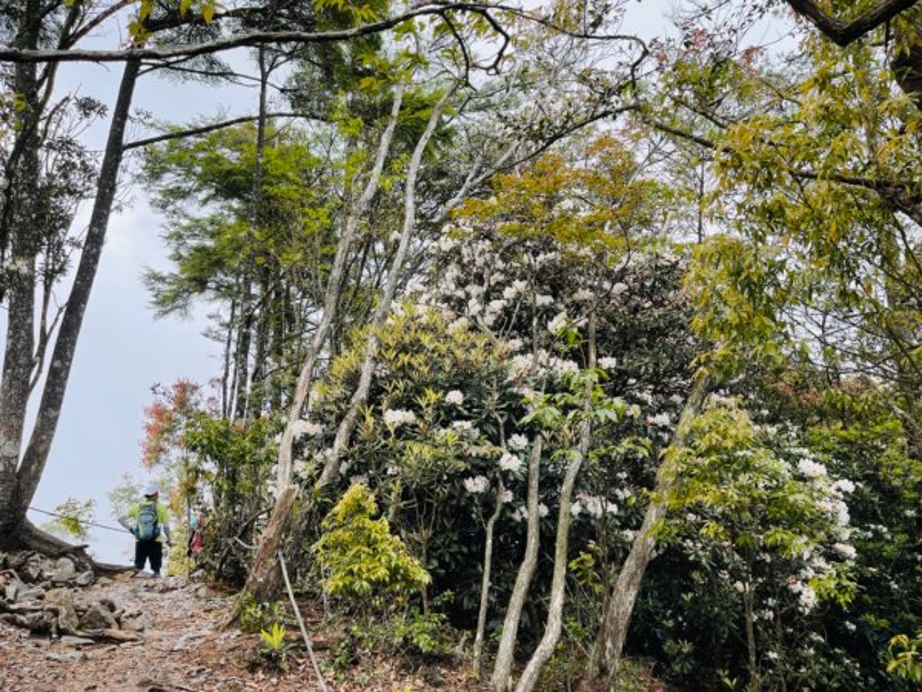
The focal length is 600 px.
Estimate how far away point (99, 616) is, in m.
5.578
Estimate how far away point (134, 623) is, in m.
5.742
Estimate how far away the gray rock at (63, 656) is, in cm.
486.7
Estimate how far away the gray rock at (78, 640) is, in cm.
520.3
